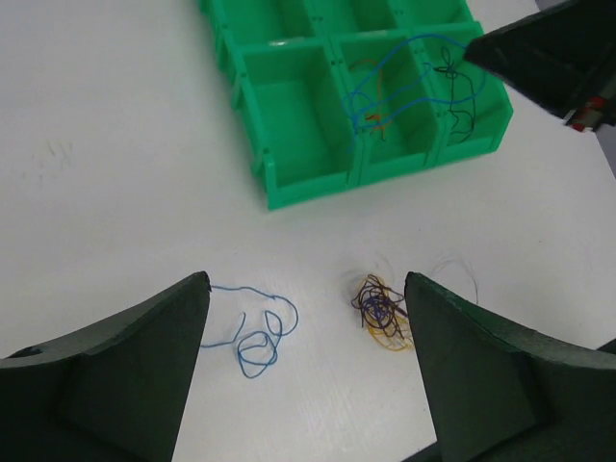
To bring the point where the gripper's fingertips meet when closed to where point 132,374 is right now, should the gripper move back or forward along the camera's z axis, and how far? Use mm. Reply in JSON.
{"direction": "back", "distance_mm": 64}

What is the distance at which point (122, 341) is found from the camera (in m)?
0.08

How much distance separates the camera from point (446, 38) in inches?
20.80

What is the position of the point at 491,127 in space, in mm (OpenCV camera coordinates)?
(265, -160, 549)

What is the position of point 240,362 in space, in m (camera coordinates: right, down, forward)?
(-0.080, 0.142, 0.428)

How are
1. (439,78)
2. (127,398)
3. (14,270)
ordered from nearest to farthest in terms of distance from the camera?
(127,398), (14,270), (439,78)

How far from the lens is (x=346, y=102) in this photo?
0.44 m

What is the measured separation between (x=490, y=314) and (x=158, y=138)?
1.467ft

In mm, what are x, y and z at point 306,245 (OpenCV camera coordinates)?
(-5, 11, 479)

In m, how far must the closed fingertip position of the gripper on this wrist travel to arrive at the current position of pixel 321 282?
0.33

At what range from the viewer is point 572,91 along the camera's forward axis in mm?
218

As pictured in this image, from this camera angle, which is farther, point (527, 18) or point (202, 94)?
point (202, 94)

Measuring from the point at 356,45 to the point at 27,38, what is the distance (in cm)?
39.1

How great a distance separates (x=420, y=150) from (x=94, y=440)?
51.3 centimetres

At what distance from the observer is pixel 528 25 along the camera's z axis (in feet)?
0.72

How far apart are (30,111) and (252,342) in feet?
1.19

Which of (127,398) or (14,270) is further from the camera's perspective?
(14,270)

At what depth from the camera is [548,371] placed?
6.1 centimetres

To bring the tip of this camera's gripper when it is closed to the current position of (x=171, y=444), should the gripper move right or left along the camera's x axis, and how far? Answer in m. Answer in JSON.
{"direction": "left", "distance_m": 0.040}

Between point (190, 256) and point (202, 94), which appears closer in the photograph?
point (190, 256)

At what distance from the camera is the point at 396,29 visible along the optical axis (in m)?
0.48

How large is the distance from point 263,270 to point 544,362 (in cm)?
40.7

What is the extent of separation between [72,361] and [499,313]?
0.57 metres

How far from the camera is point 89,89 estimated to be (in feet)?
1.46

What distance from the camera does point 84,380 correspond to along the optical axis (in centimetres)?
6.8

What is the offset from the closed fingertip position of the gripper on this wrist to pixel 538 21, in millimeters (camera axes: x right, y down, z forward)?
(134, -142, 67)

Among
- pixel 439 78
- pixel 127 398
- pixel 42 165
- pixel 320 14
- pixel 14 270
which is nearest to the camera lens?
pixel 127 398
